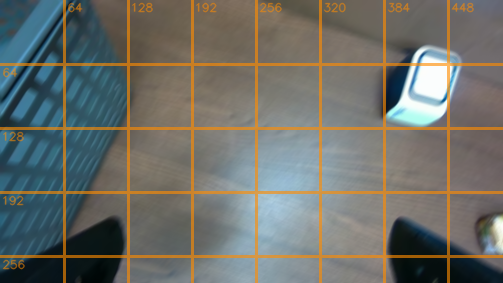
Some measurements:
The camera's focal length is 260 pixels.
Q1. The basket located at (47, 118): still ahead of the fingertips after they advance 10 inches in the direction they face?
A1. Nope.

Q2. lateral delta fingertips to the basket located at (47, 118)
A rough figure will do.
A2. Left by 8 inches.

